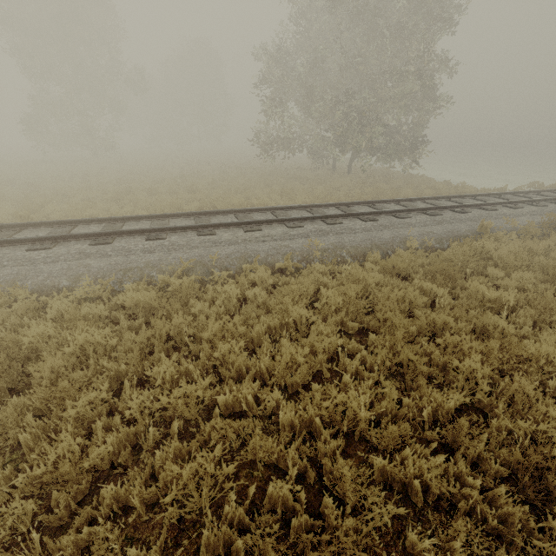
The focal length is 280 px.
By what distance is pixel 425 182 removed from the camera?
60.2 feet

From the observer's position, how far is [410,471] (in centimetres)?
289

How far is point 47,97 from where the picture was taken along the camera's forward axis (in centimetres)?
2711

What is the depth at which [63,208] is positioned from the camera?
1203 centimetres

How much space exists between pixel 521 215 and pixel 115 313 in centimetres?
1427

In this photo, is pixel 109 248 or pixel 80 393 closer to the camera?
pixel 80 393

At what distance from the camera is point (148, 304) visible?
217 inches

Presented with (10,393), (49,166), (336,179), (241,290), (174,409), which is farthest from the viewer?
(49,166)

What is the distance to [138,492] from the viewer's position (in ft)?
8.97

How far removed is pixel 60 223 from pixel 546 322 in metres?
12.7

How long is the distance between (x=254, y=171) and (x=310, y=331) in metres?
19.7

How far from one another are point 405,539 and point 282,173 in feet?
71.2

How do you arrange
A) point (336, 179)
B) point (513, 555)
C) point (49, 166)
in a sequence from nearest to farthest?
point (513, 555), point (336, 179), point (49, 166)

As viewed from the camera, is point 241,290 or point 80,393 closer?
point 80,393

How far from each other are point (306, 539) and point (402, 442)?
161 centimetres

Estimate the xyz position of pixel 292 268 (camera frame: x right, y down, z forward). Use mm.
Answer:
(356, -227, 6906)

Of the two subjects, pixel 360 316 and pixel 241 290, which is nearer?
pixel 360 316

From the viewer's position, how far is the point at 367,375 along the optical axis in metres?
4.18

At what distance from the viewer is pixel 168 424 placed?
3.66 m

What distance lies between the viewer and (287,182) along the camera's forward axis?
746 inches

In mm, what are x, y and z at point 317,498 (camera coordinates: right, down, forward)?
(418, 2329, 2939)
